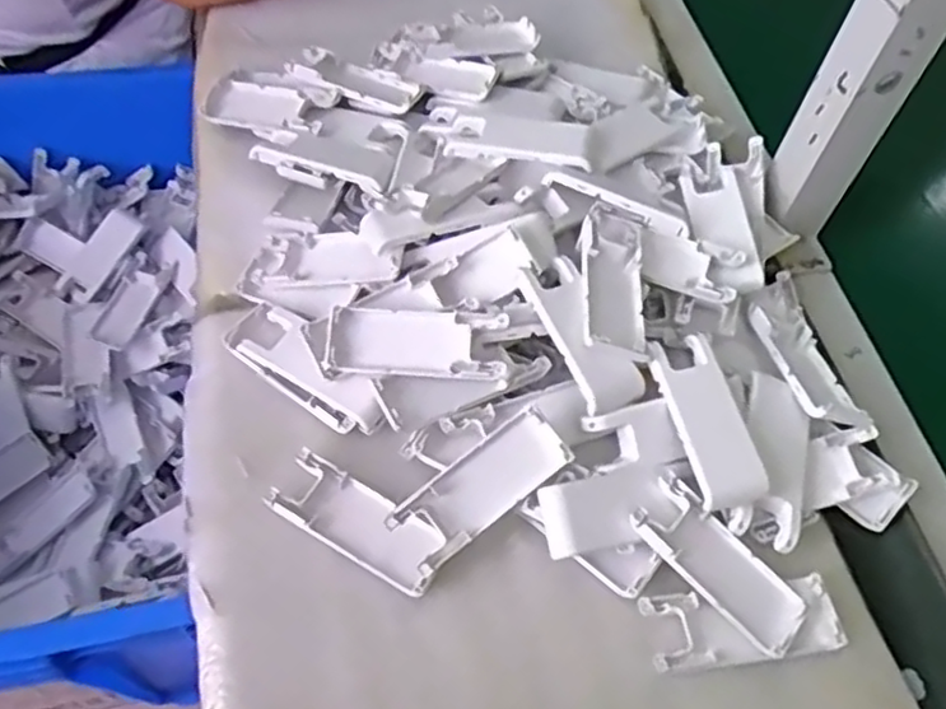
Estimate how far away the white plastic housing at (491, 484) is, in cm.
41.9
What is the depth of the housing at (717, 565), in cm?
41.4
